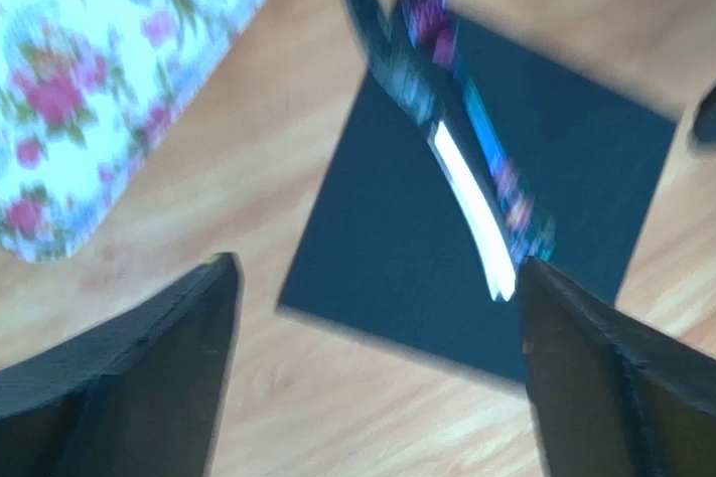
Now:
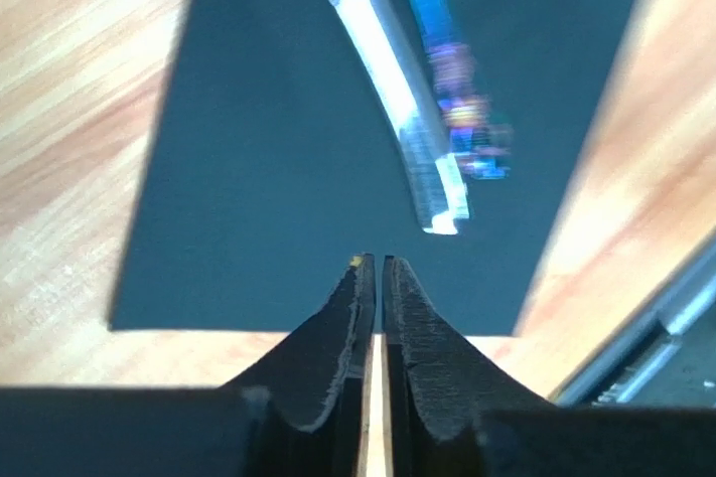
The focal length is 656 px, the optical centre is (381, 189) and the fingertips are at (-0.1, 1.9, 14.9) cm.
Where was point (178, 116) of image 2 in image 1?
[329, 191]
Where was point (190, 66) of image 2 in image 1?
[339, 167]
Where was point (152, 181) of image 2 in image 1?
[311, 227]
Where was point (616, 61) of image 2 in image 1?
[650, 196]
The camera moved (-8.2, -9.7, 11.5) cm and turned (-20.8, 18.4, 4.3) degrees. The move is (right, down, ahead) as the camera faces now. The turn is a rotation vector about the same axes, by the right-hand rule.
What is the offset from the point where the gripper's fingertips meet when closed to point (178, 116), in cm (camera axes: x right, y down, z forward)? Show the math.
Same point in image 1: (329, 191)
Lens distortion: small
Without the rotation = (329, 191) rotated by (20.8, -18.4, -4.3) degrees = (79, -57)
Parallax in y = -57 - 116 = -173 px
Pixels from centre = -57 - 189 = -246 px
Depth = (focal length * move down - pixels from centre * move ahead) / parallax = (656 * (-9.7) - (-246) * 11.5) / (-173) = (-6363.2 - (-2829)) / (-173) = -3534.2 / (-173) = 20.4 cm
Right of the camera = (x - centre x) * depth / focal length = (178 - 381) * 20.4 / 656 = -6.3 cm
Down from the camera = (y - centre y) * depth / focal length = (116 - 189) * 20.4 / 656 = -2.3 cm
From the fingertips = (right, down, depth) - fingertips = (-6.3, -2.3, 20.4) - (-0.1, 1.9, 14.9) = (-6.2, -4.2, 5.5) cm
Would closing now pinch that exact spot? no
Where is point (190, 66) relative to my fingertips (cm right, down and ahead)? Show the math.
Same point in image 1: (339, 167)
Lens distortion: small
Without the rotation = (339, 167) rotated by (20.8, -18.4, -4.3) degrees = (87, -87)
Parallax in y = -87 - 66 = -153 px
Pixels from centre = -87 - 189 = -276 px
Depth = (focal length * move down - pixels from centre * move ahead) / parallax = (656 * (-9.7) - (-276) * 11.5) / (-153) = (-6363.2 - (-3174)) / (-153) = -3189.2 / (-153) = 20.8 cm
Right of the camera = (x - centre x) * depth / focal length = (190 - 381) * 20.8 / 656 = -6.1 cm
Down from the camera = (y - centre y) * depth / focal length = (66 - 189) * 20.8 / 656 = -3.9 cm
From the fingertips = (right, down, depth) - fingertips = (-6.1, -3.9, 20.8) - (-0.1, 1.9, 14.9) = (-6.0, -5.8, 5.9) cm
Would closing now pinch that exact spot? no
